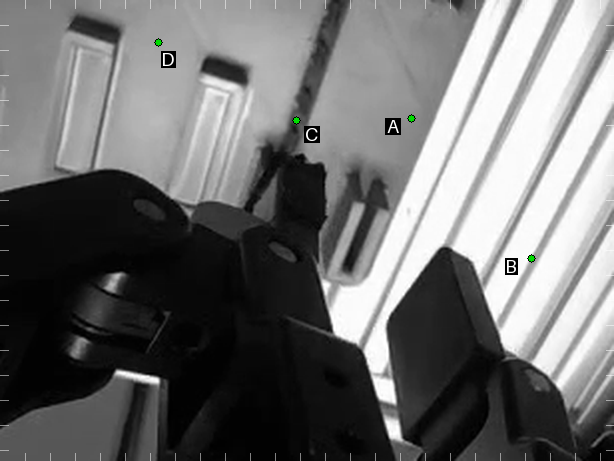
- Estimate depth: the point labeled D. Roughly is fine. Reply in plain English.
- The point labeled D sits 11 inches from the camera.
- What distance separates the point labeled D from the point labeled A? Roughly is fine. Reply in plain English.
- In the real scene, the point labeled D and the point labeled A are separated by 4 inches, point to point.
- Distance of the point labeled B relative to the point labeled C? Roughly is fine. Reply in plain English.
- Between the point labeled C and the point labeled B, the distance is 5 inches.
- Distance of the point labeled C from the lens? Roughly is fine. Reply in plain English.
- The estimated depth of the point labeled C from the camera is 12 inches.
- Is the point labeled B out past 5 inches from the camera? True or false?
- True.
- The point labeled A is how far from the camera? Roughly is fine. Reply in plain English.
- By my estimate, the point labeled A is 12 inches from the camera.
